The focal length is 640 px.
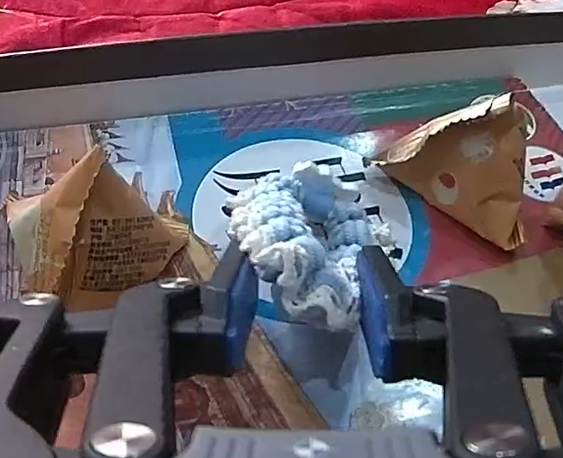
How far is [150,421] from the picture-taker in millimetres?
69

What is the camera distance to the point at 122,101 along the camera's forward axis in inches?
8.84

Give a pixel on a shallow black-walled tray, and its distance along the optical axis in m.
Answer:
(228, 60), 0.228 m

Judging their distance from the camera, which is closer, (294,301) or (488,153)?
(294,301)

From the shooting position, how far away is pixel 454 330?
89 millimetres

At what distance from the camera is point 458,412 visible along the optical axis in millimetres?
70

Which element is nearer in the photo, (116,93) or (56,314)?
(56,314)

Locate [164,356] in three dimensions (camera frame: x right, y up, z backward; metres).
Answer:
(-0.015, -0.017, -0.082)

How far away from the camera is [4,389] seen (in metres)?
0.073

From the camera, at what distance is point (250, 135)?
0.230 m

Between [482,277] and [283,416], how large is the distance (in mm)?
80

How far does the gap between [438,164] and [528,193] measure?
4.5 centimetres

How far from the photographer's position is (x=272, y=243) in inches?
5.41

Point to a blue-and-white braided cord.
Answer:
[309,236]

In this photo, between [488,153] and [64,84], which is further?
[64,84]

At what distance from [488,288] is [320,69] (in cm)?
10.6

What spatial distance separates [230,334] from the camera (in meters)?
0.103

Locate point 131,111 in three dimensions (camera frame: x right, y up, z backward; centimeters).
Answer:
(-5.6, 4.2, -22.8)

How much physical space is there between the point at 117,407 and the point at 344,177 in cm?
16.0
